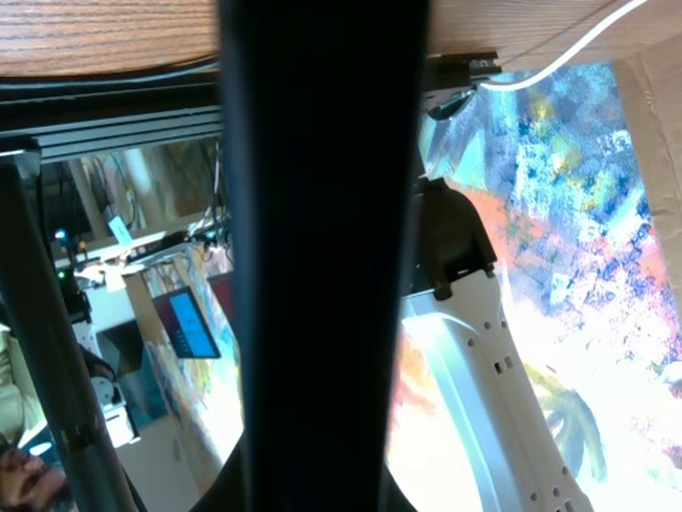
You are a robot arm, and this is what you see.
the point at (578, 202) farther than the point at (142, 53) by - 633mm
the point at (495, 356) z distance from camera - 321mm
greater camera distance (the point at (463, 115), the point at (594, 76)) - the point at (463, 115)
